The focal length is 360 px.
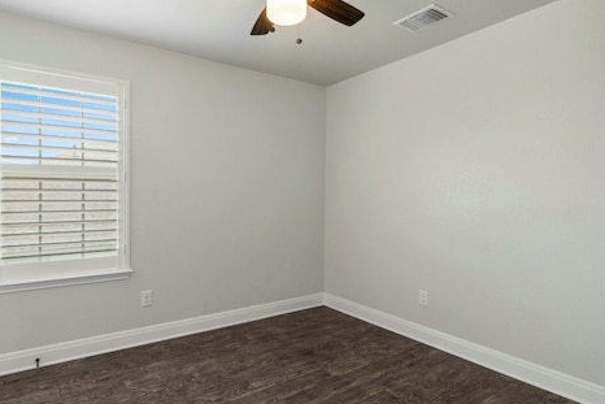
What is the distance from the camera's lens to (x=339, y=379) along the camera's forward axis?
105 inches

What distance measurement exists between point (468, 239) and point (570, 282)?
0.71 metres

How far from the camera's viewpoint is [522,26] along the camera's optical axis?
2826 mm

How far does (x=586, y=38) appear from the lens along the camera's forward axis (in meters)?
2.58

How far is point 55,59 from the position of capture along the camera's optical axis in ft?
8.56

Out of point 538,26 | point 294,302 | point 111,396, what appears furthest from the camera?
point 294,302

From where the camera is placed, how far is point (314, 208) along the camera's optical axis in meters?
4.36

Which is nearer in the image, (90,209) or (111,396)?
(111,396)

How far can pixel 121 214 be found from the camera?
2954mm

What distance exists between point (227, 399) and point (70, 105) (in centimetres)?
245

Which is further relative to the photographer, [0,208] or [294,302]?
[294,302]

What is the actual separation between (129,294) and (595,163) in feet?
11.7

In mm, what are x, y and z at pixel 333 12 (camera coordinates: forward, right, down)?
(2131, 164, -1094)

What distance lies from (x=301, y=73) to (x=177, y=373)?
3.08 m

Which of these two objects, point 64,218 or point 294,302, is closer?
point 64,218

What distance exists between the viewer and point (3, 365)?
2415mm

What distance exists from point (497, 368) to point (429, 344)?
0.55 meters

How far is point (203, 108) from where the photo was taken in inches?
135

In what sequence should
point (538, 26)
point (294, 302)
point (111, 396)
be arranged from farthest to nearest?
point (294, 302) → point (538, 26) → point (111, 396)

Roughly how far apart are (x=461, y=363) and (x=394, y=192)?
1.57m

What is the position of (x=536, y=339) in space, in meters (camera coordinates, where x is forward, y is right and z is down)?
(2.80, 1.65, 0.98)

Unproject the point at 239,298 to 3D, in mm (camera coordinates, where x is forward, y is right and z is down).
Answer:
(3716, -668, 994)

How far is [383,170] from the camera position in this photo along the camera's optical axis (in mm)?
3812
